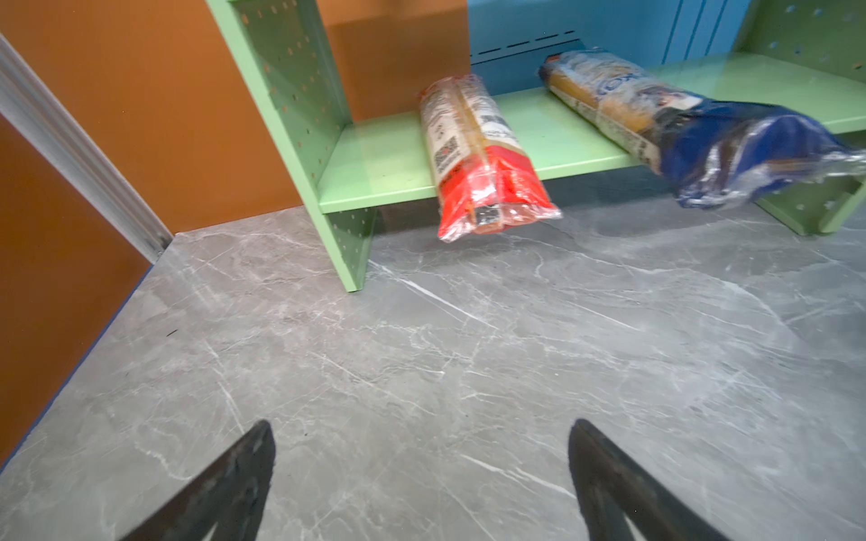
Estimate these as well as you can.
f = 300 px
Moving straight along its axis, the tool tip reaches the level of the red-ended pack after 0.133 metres.
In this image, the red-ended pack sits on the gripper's right.
